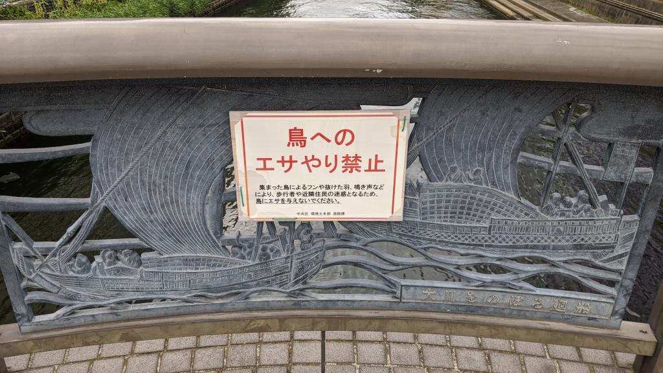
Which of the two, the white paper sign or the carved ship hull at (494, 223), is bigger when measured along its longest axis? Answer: the carved ship hull
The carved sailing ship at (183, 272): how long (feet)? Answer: 2.4 ft
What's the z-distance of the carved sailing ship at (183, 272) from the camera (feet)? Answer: 4.9 ft
